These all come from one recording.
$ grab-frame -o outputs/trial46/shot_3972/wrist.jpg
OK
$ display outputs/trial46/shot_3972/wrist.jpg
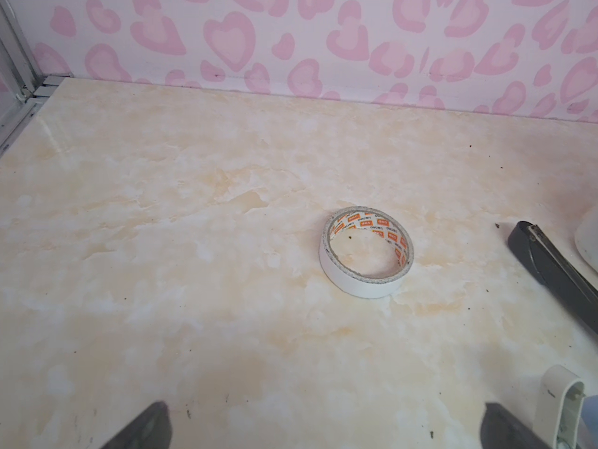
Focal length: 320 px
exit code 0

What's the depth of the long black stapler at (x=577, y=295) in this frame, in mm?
The image puts the long black stapler at (x=577, y=295) at a depth of 284 millimetres.
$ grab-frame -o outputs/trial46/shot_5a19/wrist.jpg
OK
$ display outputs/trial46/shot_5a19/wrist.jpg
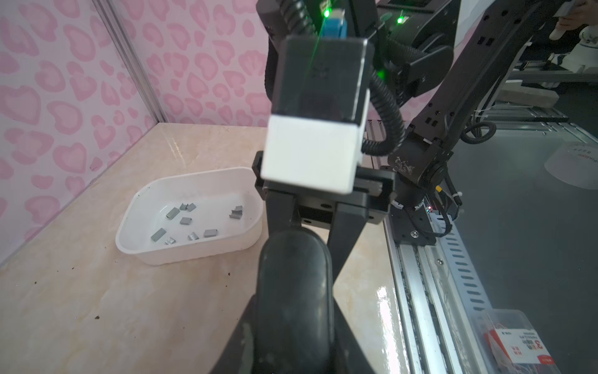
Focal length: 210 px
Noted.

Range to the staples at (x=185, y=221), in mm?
Seen from the camera, the staples at (x=185, y=221) lie at a depth of 431 millimetres.
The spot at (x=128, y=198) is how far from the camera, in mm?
The camera sees the spot at (x=128, y=198) at a depth of 490 millimetres.
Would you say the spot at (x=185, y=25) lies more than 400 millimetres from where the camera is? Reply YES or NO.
YES
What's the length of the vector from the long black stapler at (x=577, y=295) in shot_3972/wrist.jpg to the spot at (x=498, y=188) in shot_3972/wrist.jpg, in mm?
The distance separating the long black stapler at (x=577, y=295) in shot_3972/wrist.jpg and the spot at (x=498, y=188) in shot_3972/wrist.jpg is roughly 170 millimetres.
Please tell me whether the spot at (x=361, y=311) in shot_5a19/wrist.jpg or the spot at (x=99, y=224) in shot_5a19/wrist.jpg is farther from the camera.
Of the spot at (x=361, y=311) in shot_5a19/wrist.jpg and the spot at (x=99, y=224) in shot_5a19/wrist.jpg, the one sitting further away is the spot at (x=99, y=224) in shot_5a19/wrist.jpg.
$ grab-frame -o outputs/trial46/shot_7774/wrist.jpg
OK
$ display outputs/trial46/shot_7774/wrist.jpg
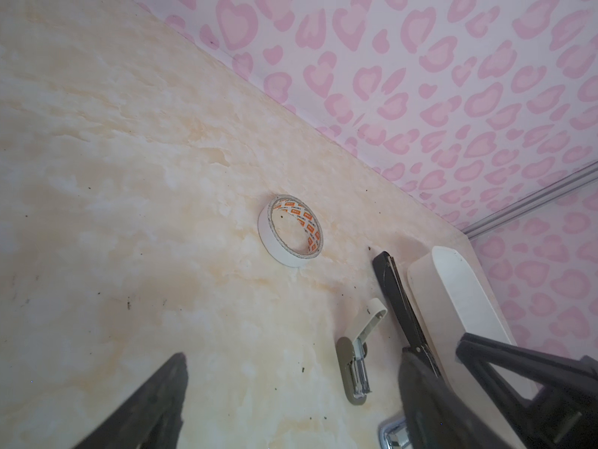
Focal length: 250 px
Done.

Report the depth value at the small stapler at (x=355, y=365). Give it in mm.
The distance between the lens and the small stapler at (x=355, y=365) is 289 millimetres.
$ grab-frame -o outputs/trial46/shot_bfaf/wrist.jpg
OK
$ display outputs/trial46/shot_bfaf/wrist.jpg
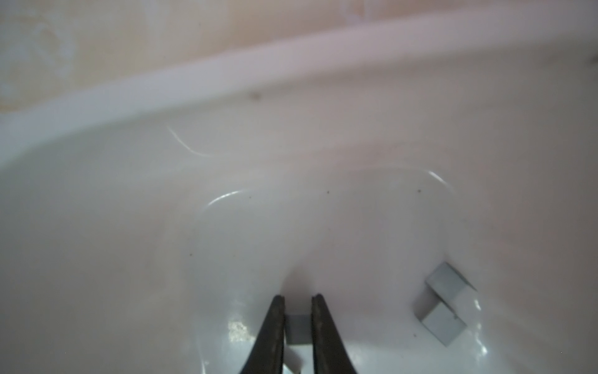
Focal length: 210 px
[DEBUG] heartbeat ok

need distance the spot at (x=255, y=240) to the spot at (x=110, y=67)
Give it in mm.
The 3D distance between the spot at (x=255, y=240) and the spot at (x=110, y=67) comes to 99 millimetres.
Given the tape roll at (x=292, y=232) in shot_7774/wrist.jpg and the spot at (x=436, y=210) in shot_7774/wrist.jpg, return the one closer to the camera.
The nearer to the camera, of the tape roll at (x=292, y=232) in shot_7774/wrist.jpg and the spot at (x=436, y=210) in shot_7774/wrist.jpg, is the tape roll at (x=292, y=232) in shot_7774/wrist.jpg.
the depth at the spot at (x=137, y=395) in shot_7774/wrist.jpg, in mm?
Seen from the camera, the spot at (x=137, y=395) in shot_7774/wrist.jpg lies at a depth of 71 millimetres.
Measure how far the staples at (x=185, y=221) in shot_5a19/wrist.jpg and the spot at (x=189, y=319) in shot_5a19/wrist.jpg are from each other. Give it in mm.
The segment joining the staples at (x=185, y=221) in shot_5a19/wrist.jpg and the spot at (x=189, y=319) in shot_5a19/wrist.jpg has a length of 179 millimetres.
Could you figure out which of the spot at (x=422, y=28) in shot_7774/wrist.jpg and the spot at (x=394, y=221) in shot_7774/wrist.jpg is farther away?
Of the two, the spot at (x=422, y=28) in shot_7774/wrist.jpg and the spot at (x=394, y=221) in shot_7774/wrist.jpg, the farther is the spot at (x=394, y=221) in shot_7774/wrist.jpg.
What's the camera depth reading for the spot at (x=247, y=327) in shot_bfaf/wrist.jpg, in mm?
The depth of the spot at (x=247, y=327) in shot_bfaf/wrist.jpg is 96 millimetres.
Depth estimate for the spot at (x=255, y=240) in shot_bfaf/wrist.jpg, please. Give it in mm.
The distance between the lens and the spot at (x=255, y=240) in shot_bfaf/wrist.jpg is 94 millimetres.
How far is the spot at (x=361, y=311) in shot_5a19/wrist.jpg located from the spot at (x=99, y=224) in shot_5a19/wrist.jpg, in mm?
The segment joining the spot at (x=361, y=311) in shot_5a19/wrist.jpg and the spot at (x=99, y=224) in shot_5a19/wrist.jpg has a length of 536 millimetres.
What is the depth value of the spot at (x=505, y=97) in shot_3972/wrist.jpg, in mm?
The image puts the spot at (x=505, y=97) in shot_3972/wrist.jpg at a depth of 563 millimetres.
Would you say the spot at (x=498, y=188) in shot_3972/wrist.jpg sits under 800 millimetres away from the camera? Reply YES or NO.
YES
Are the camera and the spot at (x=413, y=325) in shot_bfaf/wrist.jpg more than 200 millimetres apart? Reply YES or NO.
NO
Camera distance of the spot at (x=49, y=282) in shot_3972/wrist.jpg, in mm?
The spot at (x=49, y=282) in shot_3972/wrist.jpg appears at a camera distance of 281 millimetres.
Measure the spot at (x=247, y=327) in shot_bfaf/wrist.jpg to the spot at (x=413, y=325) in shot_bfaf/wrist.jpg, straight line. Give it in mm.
The real-world distance between the spot at (x=247, y=327) in shot_bfaf/wrist.jpg and the spot at (x=413, y=325) in shot_bfaf/wrist.jpg is approximately 75 millimetres.
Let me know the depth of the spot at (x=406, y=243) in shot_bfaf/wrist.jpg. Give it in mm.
The distance between the lens and the spot at (x=406, y=243) in shot_bfaf/wrist.jpg is 91 millimetres.
